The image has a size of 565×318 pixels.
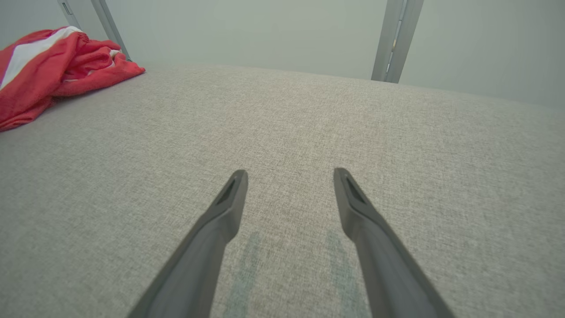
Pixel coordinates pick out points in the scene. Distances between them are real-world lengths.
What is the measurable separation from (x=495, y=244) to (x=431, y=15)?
55.6 centimetres

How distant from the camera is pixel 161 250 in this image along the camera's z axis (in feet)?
0.43

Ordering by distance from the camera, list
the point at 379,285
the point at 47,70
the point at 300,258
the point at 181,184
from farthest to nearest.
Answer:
the point at 47,70 > the point at 181,184 > the point at 300,258 > the point at 379,285

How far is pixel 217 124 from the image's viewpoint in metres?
0.23

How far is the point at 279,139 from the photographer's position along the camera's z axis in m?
0.20

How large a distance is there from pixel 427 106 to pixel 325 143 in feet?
0.48

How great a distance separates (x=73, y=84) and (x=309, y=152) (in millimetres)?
356

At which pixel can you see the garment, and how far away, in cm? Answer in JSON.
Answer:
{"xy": [43, 66], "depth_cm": 26.7}

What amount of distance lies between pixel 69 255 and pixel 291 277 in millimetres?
145

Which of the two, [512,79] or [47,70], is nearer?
[47,70]

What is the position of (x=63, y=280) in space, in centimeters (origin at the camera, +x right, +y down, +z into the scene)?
(-13.4, 7.4, 12.5)

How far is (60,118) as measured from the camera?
267 mm

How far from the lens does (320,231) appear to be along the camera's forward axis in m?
0.14

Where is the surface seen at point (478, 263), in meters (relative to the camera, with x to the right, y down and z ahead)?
(0.109, 0.058, 0.117)

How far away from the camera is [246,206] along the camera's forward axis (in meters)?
0.15

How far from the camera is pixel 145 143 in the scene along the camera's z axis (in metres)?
0.21

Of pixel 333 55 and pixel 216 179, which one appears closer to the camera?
pixel 216 179

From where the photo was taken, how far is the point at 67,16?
69.1 centimetres
